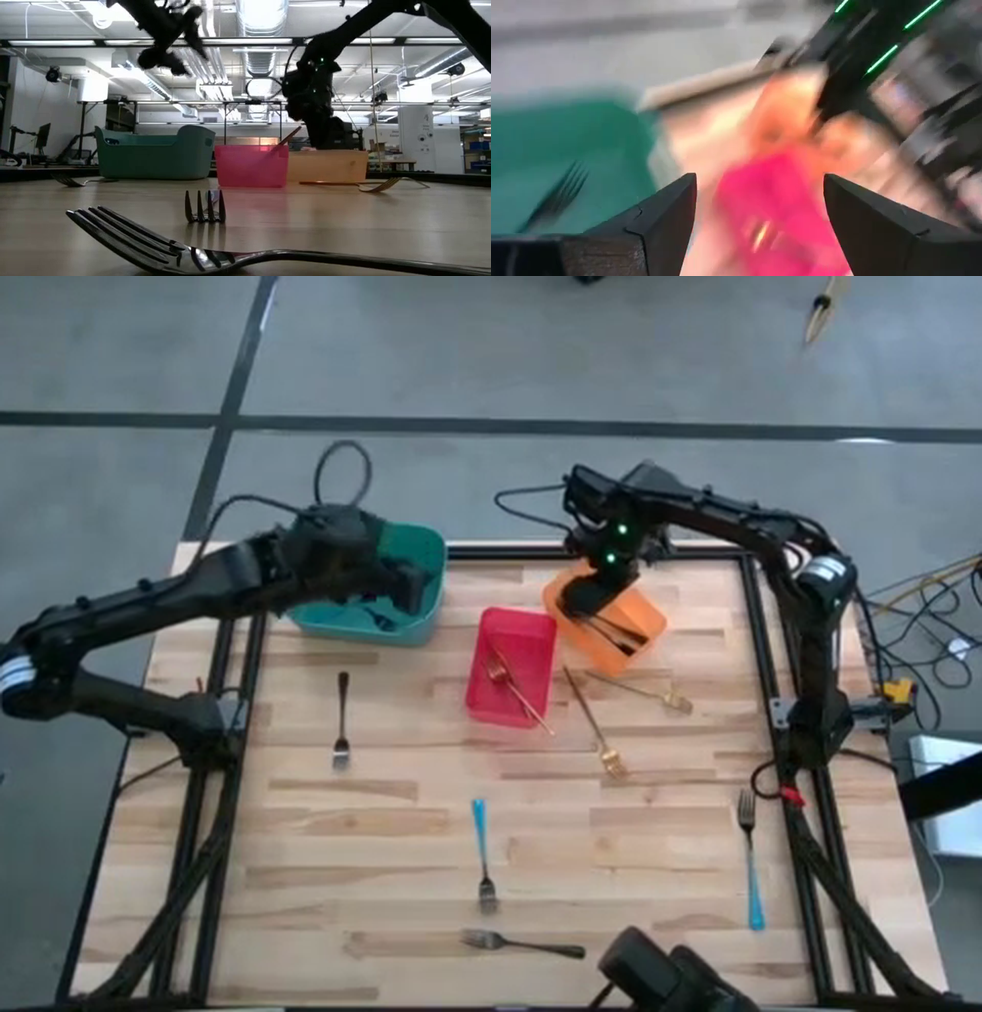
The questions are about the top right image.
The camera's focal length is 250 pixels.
Please work out how wide the dark fork at pixel column 557, row 195 is. The real-world width of the dark fork at pixel column 557, row 195 is close to 0.027 metres.
